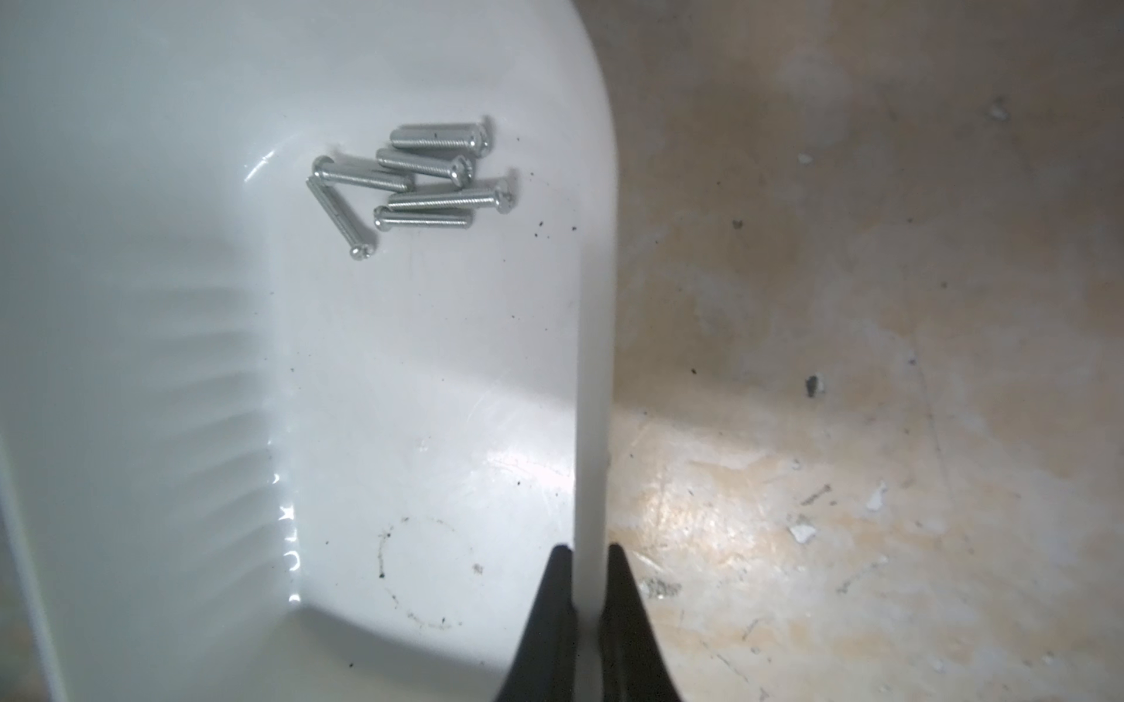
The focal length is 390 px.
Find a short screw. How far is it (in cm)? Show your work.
Position in the image: (454, 220)
Edges: (374, 218), (471, 223)
Size in the image = √((471 − 374)² + (223 − 218)²) = 97 px
Real size ≈ 3.4 cm
Distance = focal length × real size / size in the image = 390 × 3.4 / 97 = 13.7 cm
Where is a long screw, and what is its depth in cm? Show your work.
Position in the image: (329, 171)
Edges: (313, 166), (412, 188)
Size in the image = √((412 − 313)² + (188 − 166)²) = 101 px
Real size ≈ 3.5 cm
Distance = focal length × real size / size in the image = 390 × 3.5 / 101 = 13.5 cm
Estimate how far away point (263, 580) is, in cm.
15.8
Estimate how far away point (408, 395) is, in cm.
14.8
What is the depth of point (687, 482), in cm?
13.1
